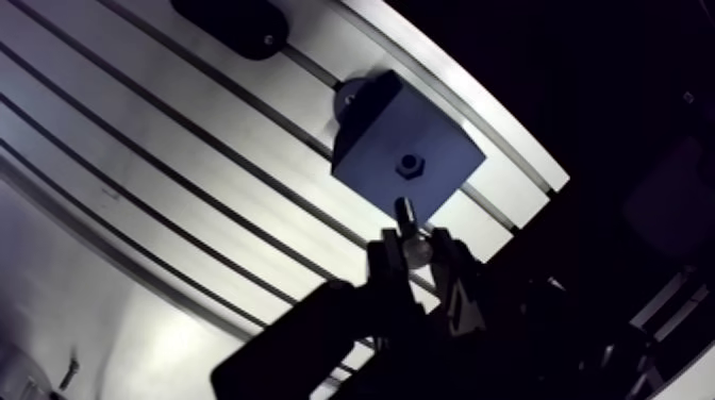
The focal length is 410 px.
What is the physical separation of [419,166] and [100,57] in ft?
0.940

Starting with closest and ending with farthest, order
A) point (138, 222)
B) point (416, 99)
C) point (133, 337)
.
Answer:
1. point (416, 99)
2. point (138, 222)
3. point (133, 337)

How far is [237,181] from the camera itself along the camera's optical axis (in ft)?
1.137

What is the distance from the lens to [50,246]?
373 millimetres

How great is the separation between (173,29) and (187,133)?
9.0 cm

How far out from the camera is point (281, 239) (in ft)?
1.223

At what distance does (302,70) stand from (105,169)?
211 millimetres

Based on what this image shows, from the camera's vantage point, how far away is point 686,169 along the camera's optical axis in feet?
2.476

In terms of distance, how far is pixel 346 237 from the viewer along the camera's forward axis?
0.372 metres

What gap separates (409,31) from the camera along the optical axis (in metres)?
0.286

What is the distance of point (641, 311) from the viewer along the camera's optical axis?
1708 millimetres

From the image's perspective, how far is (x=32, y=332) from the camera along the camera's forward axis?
0.446 metres

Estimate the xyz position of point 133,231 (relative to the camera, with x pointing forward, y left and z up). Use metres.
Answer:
(0.374, 0.210, -0.027)

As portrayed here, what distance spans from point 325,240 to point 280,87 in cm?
14.4

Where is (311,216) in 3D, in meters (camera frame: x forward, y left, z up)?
(0.362, 0.027, -0.011)

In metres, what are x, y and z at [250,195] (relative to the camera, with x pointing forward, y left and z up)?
(0.352, 0.080, 0.008)

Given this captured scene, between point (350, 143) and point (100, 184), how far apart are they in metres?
0.257

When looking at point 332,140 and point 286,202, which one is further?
point 286,202

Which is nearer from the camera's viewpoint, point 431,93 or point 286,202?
point 431,93

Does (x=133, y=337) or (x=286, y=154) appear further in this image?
(x=133, y=337)

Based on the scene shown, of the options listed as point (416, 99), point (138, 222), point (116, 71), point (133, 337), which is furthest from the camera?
point (133, 337)

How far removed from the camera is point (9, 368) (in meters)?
0.439

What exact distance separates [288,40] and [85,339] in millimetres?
453
